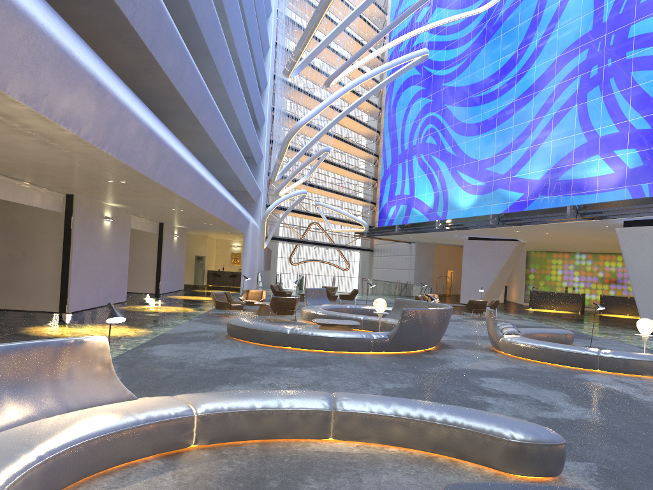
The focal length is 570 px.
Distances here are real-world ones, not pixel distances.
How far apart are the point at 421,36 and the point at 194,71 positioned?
89.2 ft

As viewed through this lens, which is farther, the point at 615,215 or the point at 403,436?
the point at 615,215

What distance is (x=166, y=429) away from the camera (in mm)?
4943

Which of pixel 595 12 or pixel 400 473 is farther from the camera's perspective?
pixel 595 12

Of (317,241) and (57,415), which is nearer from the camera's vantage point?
(57,415)

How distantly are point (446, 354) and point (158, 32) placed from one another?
357 inches

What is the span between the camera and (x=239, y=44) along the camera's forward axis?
24980 mm

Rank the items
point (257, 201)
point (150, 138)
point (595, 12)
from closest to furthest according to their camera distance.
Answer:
point (150, 138) < point (595, 12) < point (257, 201)

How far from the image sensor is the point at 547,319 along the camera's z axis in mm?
25085

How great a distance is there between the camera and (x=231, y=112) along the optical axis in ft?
92.7

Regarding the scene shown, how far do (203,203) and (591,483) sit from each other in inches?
610

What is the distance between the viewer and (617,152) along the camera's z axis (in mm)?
22178

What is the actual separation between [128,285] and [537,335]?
19.3 m

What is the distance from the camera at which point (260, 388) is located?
7.96 meters

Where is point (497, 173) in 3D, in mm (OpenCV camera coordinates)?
(8857, -4728, 29346)

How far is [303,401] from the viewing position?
5.67 meters

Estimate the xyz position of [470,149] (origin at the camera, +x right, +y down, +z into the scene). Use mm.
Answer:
(8101, -6430, 31699)

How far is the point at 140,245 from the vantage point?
88.8 ft

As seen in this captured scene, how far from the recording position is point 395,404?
5705mm

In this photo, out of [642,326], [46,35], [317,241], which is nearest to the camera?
[46,35]

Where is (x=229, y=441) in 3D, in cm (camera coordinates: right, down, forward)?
(-92, 169, 537)

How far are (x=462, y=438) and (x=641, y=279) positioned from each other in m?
19.1

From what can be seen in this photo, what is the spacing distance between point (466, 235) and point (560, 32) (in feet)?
41.4
